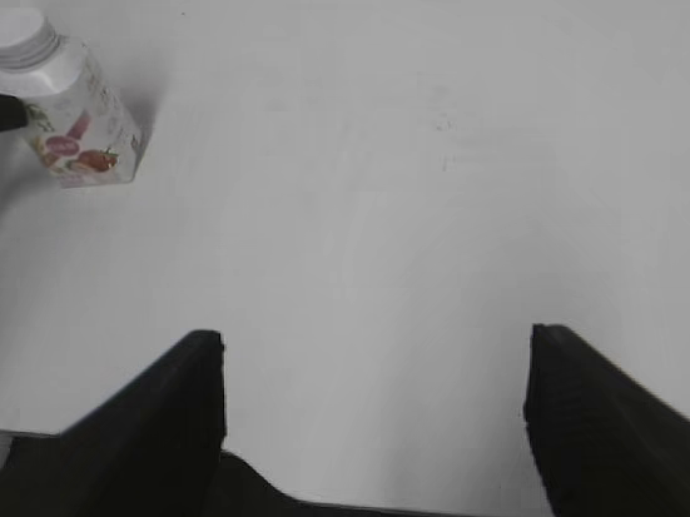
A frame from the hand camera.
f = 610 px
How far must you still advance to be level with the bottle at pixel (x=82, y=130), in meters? 0.287 m
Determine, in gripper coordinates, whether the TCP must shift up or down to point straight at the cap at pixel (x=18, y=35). up
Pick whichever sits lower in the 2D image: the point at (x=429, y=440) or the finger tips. the point at (x=429, y=440)
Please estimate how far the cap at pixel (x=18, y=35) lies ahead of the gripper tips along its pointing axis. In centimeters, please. 26.4 cm
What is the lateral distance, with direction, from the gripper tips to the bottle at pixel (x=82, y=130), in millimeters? left 179 mm
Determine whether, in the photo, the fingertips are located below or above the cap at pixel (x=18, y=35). below
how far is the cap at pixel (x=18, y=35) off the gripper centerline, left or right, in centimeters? left 19.2 cm
